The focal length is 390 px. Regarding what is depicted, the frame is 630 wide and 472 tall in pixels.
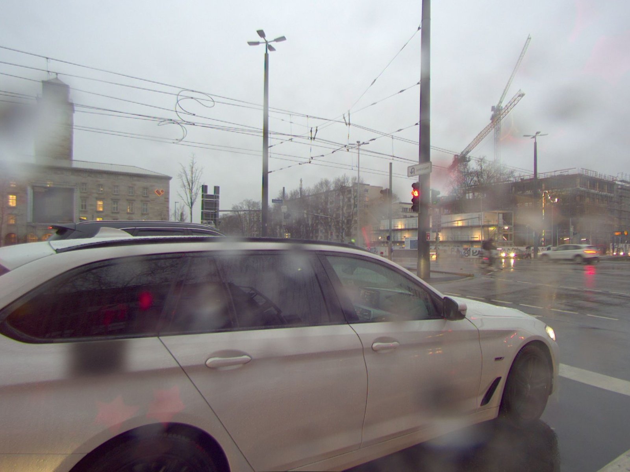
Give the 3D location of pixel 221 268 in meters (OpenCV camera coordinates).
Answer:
(-0.51, 0.17, 2.10)

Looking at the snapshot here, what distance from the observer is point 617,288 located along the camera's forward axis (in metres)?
12.0

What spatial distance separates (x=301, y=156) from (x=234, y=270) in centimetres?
2142

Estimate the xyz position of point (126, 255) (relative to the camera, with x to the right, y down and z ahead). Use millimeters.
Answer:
(-912, 90, 1859)

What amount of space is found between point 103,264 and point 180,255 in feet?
1.15

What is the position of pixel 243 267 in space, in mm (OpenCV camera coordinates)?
(-398, 167, 2151)

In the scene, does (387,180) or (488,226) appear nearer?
(387,180)

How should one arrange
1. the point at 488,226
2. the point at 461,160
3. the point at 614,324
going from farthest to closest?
the point at 488,226 → the point at 461,160 → the point at 614,324

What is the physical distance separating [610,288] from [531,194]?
39.8 m

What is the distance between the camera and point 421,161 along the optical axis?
1467 cm

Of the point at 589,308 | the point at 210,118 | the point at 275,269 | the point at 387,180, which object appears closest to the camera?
the point at 210,118

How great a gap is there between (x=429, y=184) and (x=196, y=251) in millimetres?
13620

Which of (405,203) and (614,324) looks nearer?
(614,324)

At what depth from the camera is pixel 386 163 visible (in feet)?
50.2

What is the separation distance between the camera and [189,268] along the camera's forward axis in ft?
6.70

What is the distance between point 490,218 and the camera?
76.0m

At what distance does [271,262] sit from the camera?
224 centimetres

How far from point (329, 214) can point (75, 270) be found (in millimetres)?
51807

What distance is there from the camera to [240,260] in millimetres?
2198

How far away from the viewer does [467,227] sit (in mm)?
77972

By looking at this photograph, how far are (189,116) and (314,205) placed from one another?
21820mm

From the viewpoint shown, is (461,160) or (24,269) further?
(461,160)

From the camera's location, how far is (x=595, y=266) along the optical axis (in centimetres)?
3154
